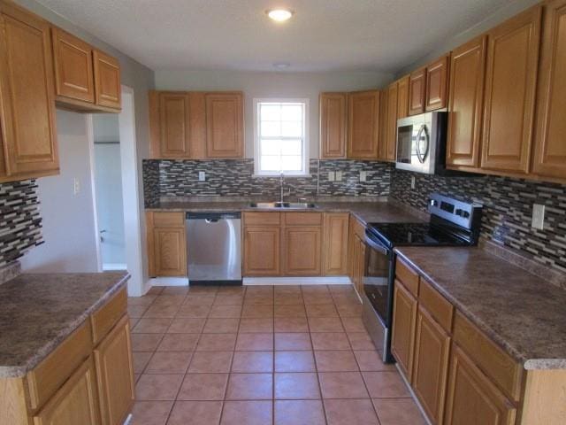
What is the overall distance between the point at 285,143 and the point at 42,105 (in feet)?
10.5

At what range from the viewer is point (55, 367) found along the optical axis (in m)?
1.41

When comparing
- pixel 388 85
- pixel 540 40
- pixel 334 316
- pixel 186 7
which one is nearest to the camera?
pixel 540 40

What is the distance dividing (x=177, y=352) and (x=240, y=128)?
2.43 metres

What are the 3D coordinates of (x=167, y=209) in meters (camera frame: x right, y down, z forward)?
(-1.22, -0.03, 4.21)

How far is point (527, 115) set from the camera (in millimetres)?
1737

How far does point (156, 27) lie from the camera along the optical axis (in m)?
2.86

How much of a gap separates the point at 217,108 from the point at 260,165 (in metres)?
0.84

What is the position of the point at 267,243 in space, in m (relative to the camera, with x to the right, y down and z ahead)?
(-0.17, 0.34, 4.33)

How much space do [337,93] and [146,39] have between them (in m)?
2.10

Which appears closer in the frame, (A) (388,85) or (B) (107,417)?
(B) (107,417)

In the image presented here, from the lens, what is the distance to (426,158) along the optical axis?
2.68 meters

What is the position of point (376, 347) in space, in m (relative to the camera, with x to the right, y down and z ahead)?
(0.70, 1.02, 3.00)

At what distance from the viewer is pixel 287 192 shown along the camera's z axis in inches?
188

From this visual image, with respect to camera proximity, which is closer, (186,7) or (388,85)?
(186,7)

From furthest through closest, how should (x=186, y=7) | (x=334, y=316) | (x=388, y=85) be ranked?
(x=388, y=85), (x=334, y=316), (x=186, y=7)

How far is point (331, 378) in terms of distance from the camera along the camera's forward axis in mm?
2641

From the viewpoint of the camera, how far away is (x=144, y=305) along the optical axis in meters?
3.90

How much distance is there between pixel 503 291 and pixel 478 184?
1.09 metres

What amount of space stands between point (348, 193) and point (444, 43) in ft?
6.58

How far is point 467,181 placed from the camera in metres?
2.87

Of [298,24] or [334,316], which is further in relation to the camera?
[334,316]

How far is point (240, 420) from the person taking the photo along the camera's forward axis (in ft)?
7.34
